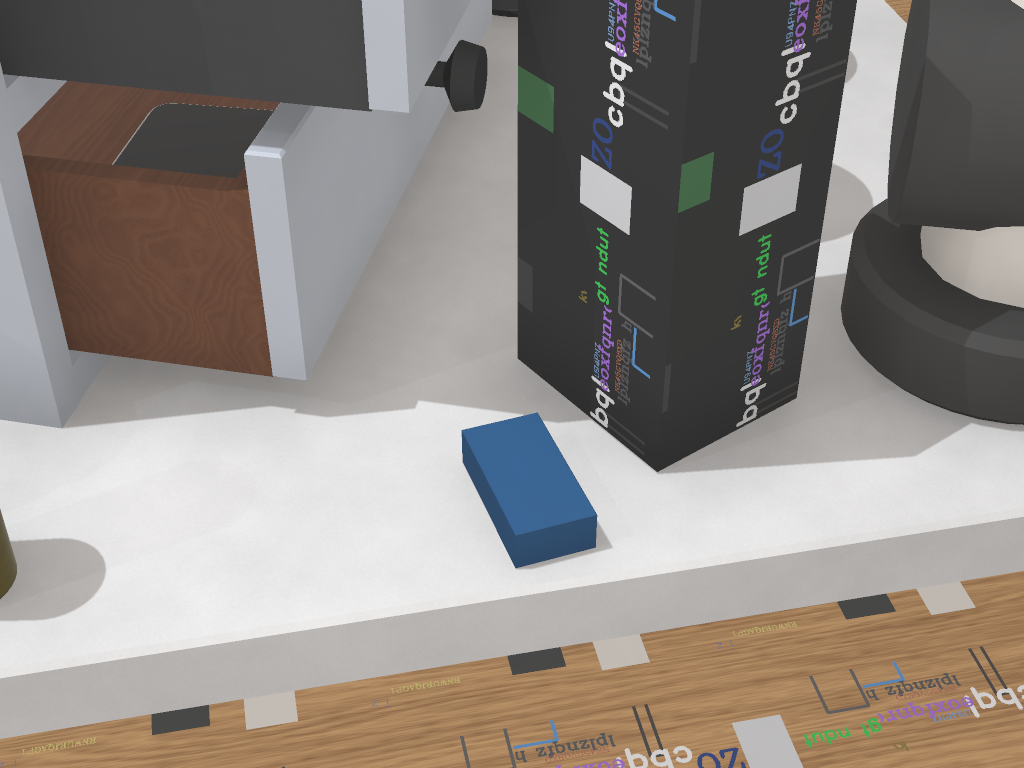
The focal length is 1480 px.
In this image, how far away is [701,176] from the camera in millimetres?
423

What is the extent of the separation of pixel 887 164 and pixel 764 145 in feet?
0.76

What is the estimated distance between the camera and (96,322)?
0.51 m

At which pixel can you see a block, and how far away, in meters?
(528,490), 0.460 meters

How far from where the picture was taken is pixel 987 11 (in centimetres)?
45.6

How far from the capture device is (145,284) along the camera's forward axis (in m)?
0.49

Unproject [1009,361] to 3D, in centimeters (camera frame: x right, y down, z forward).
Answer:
(16.4, -0.7, 48.7)

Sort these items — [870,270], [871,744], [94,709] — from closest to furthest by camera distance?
[94,709] → [870,270] → [871,744]

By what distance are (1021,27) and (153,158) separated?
1.097 ft

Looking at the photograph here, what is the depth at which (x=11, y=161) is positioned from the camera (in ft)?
1.48

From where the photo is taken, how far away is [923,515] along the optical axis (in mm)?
472

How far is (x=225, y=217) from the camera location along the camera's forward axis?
0.47 metres

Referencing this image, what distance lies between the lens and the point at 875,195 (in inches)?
24.56

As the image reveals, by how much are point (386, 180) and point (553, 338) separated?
0.346ft

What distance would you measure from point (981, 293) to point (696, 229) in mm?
127

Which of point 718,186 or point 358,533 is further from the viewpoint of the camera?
point 358,533

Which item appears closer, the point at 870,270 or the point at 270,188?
the point at 270,188

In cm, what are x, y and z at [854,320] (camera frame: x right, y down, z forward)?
(12.3, -2.3, 53.2)
